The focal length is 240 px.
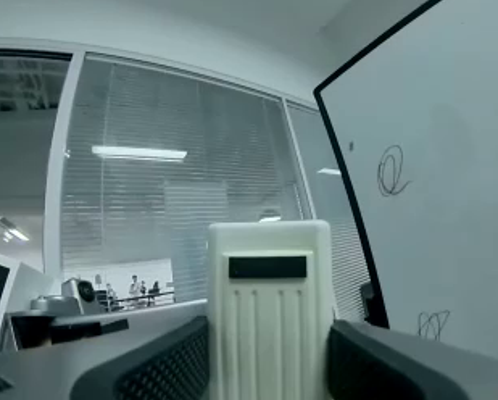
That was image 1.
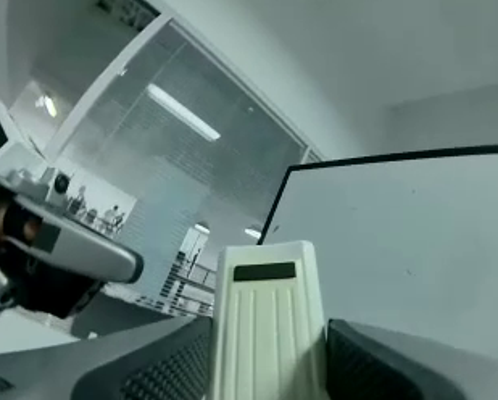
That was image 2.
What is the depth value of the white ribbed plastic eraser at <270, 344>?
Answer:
9.4cm
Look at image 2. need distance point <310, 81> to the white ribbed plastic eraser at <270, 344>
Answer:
207.6cm
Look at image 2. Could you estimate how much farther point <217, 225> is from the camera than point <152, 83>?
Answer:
22.6cm
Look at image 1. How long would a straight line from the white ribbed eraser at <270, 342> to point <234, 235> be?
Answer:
4.6cm
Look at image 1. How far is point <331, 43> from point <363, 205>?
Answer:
278.7cm
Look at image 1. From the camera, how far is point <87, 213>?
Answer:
86.1cm
